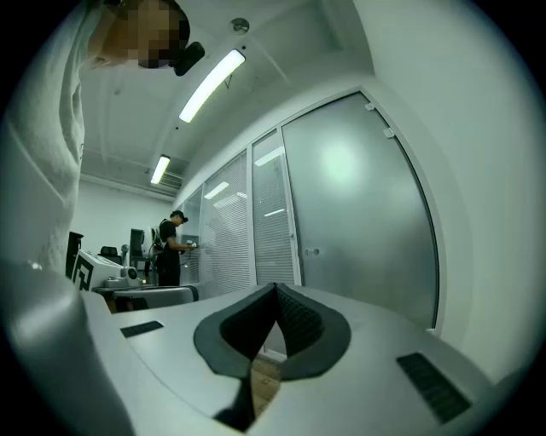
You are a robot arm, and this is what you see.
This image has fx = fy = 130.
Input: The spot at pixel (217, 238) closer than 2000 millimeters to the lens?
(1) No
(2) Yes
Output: 2
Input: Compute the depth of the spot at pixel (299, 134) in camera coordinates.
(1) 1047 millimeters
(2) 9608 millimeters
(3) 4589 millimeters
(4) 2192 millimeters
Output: 1
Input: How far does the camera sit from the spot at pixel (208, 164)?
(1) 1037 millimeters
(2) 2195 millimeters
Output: 2
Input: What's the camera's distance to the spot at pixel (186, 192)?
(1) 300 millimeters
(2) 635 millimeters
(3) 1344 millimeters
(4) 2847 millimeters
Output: 4
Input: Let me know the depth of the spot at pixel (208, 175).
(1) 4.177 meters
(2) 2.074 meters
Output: 2
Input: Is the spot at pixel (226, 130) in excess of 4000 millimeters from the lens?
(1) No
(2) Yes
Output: 1
